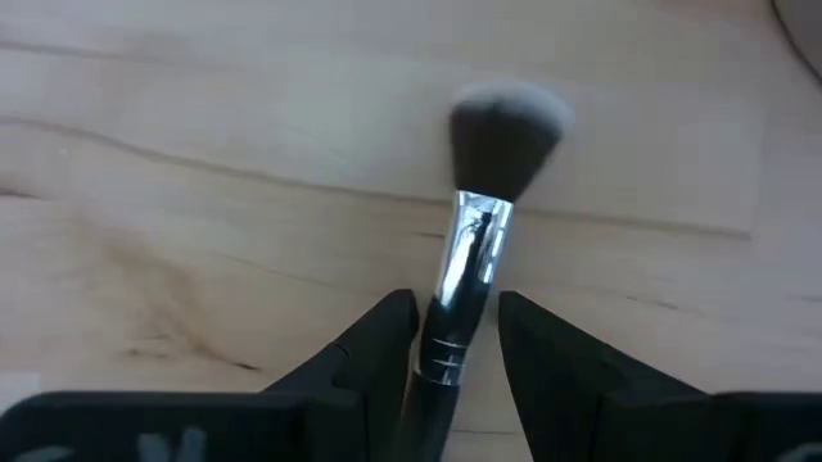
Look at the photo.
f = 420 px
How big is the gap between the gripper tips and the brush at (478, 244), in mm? 23 millimetres
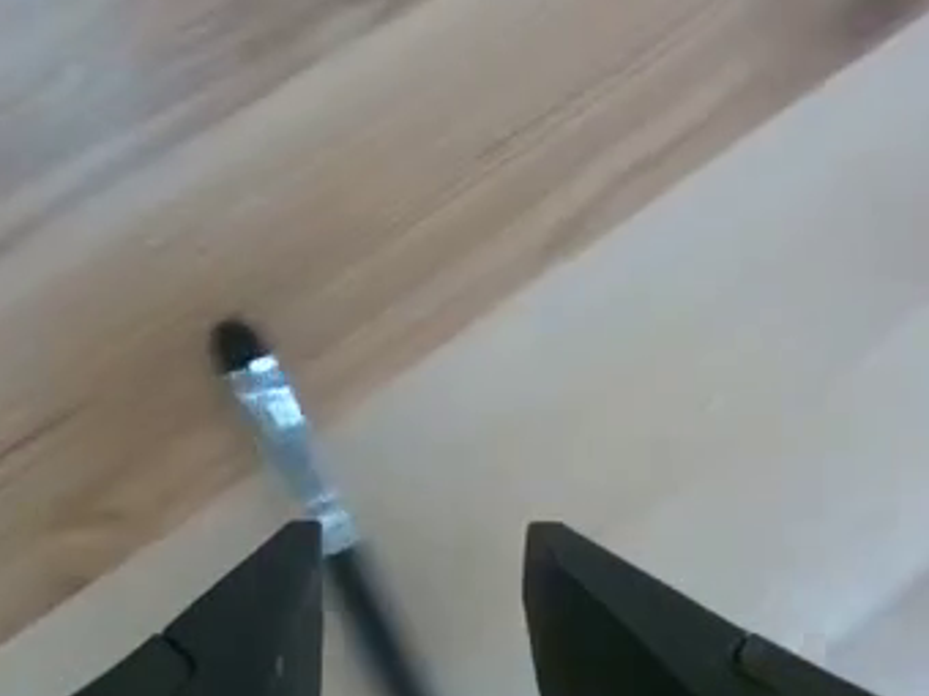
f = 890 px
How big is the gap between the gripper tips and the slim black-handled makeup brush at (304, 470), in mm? 30 millimetres
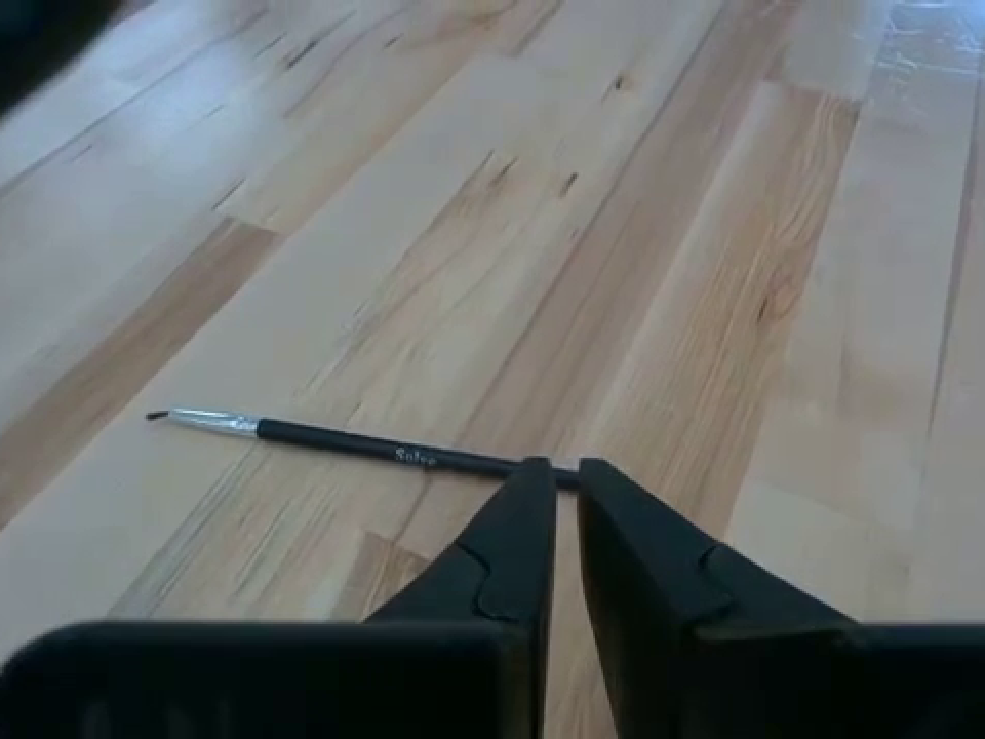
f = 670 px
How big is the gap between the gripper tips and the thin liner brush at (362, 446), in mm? 93 millimetres
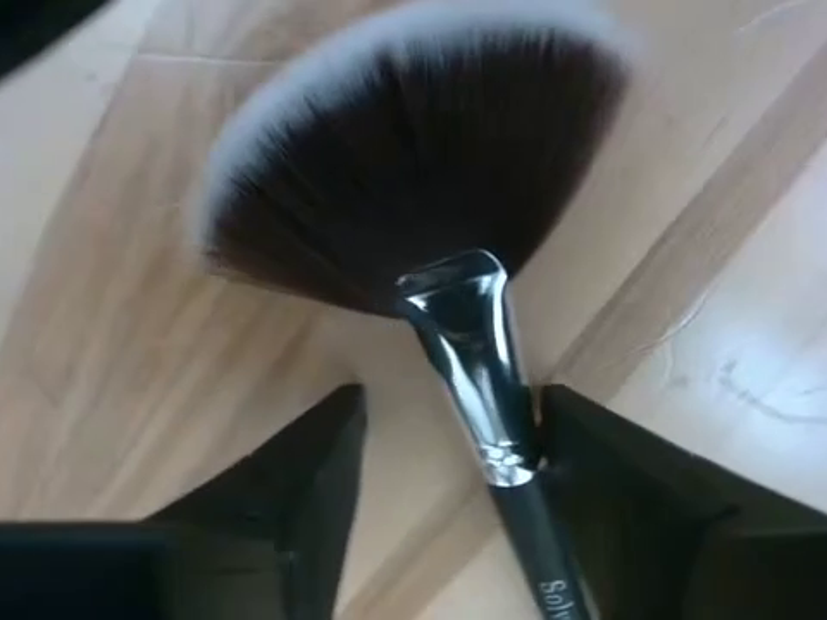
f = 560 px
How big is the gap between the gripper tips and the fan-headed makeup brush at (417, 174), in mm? 48 millimetres
